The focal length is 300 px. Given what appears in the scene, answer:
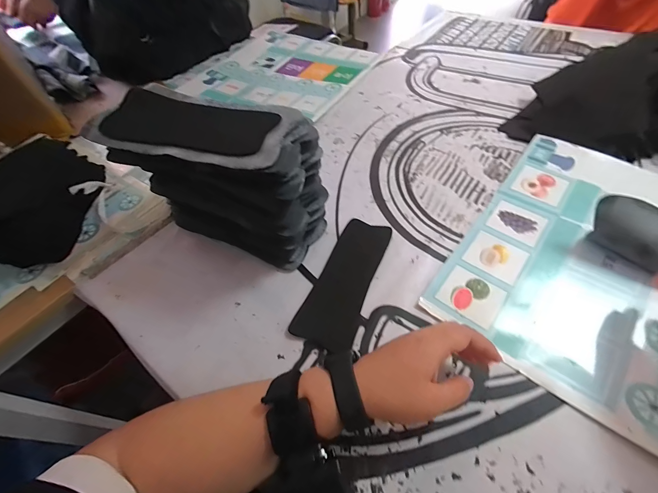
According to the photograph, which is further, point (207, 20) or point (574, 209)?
point (207, 20)

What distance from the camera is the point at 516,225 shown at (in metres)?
0.423

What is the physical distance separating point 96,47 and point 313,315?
2.320 feet

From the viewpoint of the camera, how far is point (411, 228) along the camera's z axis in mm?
434

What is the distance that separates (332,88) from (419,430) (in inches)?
26.52

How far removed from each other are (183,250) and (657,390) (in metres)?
0.580

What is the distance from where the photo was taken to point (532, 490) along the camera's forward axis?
0.260 metres

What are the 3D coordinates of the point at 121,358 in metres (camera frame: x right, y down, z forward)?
(-0.505, 0.272, 0.747)

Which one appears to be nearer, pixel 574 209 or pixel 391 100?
pixel 574 209

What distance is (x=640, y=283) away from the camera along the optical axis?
13.96 inches

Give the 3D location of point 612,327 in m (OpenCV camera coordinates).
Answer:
(0.310, 0.088, 0.328)

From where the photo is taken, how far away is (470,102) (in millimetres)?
631

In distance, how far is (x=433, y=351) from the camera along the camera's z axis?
0.252m

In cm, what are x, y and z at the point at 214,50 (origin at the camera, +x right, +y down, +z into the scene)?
(-32.1, -55.2, 85.2)

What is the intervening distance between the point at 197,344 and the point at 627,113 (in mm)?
715

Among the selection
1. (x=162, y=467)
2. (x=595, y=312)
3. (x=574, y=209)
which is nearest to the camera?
(x=162, y=467)

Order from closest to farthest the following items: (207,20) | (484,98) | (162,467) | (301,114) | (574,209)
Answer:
1. (162,467)
2. (301,114)
3. (574,209)
4. (484,98)
5. (207,20)

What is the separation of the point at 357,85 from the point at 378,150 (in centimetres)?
25.1

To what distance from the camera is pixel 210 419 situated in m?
0.253

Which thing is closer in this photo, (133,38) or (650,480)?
(650,480)

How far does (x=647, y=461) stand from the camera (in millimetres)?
264

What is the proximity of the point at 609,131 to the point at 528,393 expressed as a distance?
44.6cm

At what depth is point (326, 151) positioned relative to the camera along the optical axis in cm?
55.0
